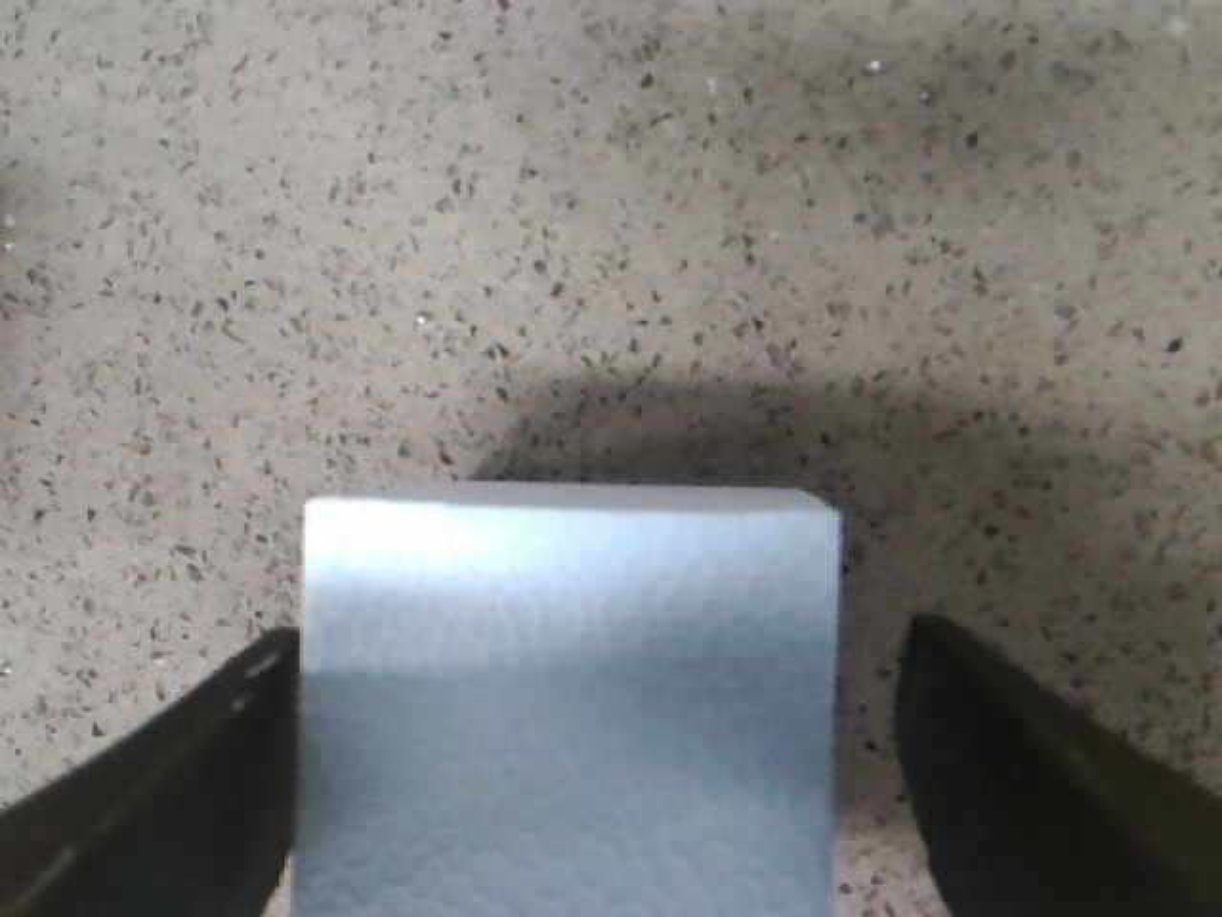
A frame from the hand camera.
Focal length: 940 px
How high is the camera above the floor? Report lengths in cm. 16.0 cm
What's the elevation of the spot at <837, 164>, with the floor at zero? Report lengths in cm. 0.0 cm
